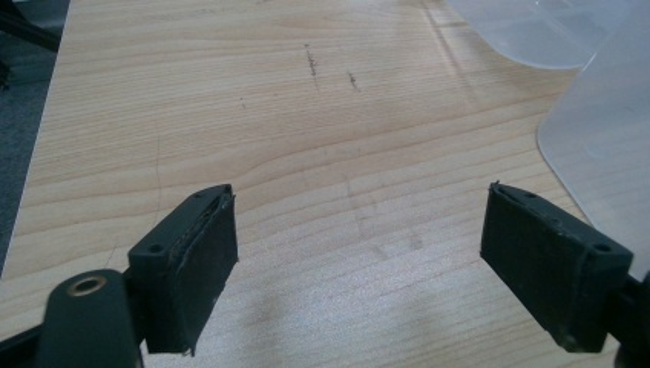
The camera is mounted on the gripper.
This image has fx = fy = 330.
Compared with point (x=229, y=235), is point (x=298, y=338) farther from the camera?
Yes
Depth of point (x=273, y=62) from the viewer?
0.205 m
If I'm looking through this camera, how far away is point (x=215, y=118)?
0.181 m
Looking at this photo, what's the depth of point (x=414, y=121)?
0.183 m
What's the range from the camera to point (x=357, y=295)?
0.134 m
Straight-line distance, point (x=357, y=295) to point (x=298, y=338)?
0.028 m
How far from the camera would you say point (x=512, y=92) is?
0.197 m
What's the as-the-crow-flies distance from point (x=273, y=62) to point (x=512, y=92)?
0.145 m
